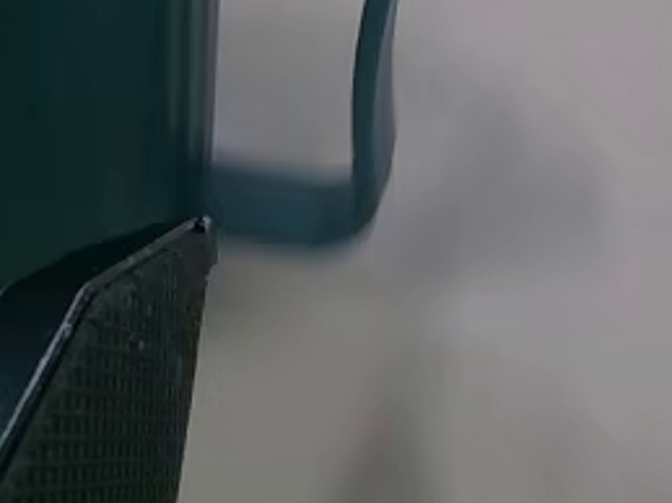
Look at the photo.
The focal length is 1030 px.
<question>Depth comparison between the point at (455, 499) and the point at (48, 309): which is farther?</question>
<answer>the point at (455, 499)</answer>
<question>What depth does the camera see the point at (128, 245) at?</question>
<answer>~8.8 cm</answer>
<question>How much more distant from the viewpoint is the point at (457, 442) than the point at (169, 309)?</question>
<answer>~6.0 cm</answer>
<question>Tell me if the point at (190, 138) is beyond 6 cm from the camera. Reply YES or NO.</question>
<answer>YES</answer>
